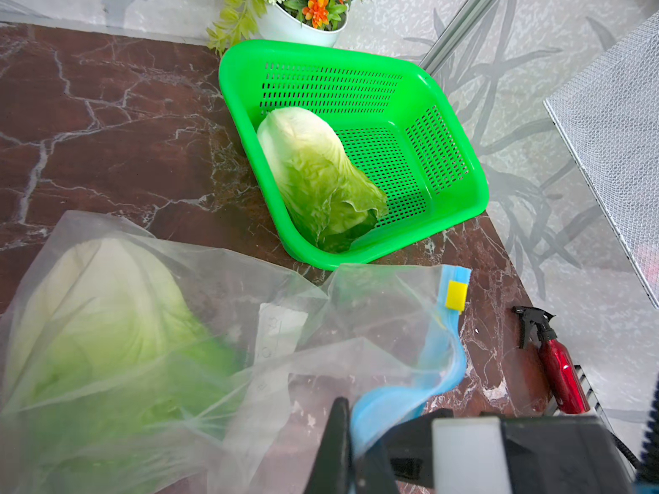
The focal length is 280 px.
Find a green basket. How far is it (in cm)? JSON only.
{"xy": [383, 104], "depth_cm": 51.0}
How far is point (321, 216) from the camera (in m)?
0.294
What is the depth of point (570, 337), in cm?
61.5
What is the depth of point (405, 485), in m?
0.342
